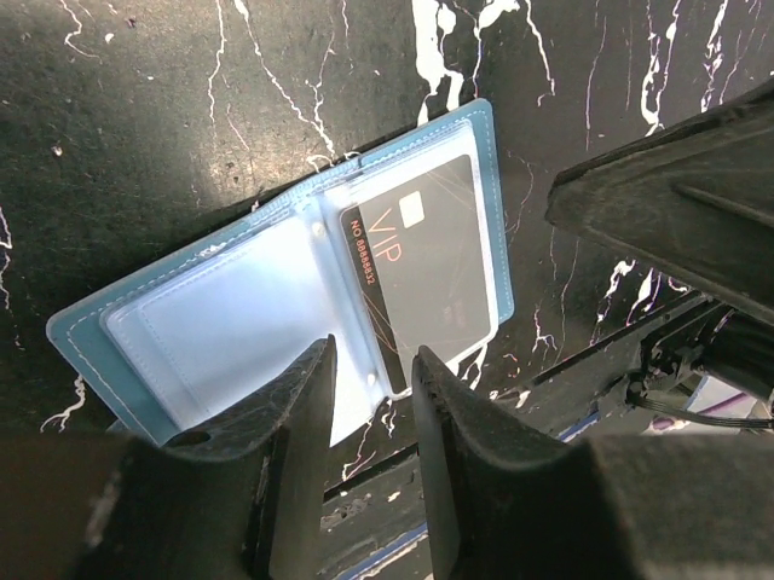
### left or right for the black VIP card at (413, 236)
Right

### Along the tool's pointing axis, how far past the tip is the black VIP card at (413, 236)?
4.1 cm

